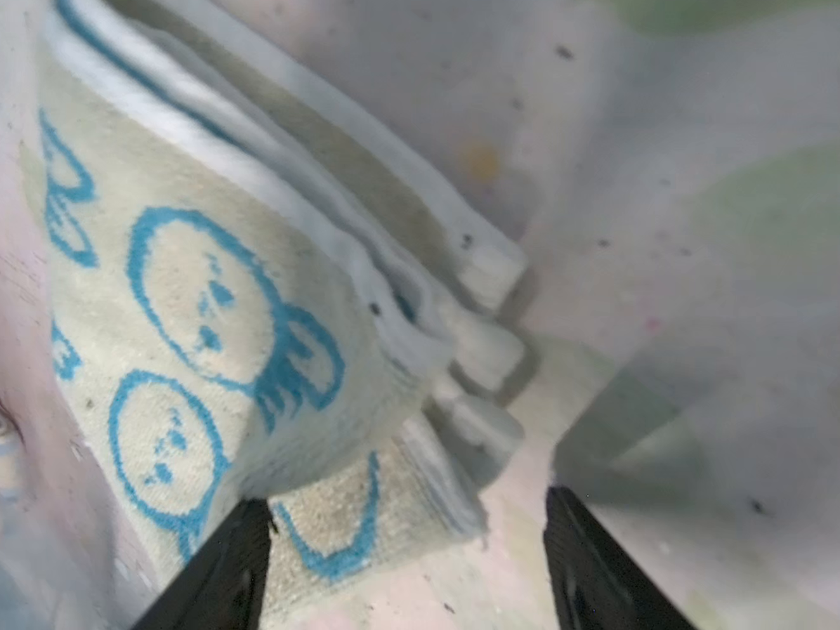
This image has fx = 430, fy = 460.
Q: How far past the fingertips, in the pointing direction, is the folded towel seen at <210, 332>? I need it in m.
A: 0.025 metres
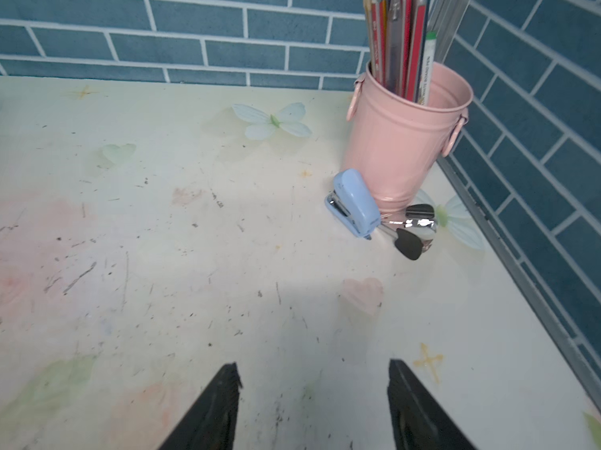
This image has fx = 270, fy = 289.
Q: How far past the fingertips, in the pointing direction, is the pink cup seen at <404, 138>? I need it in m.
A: 0.178 metres
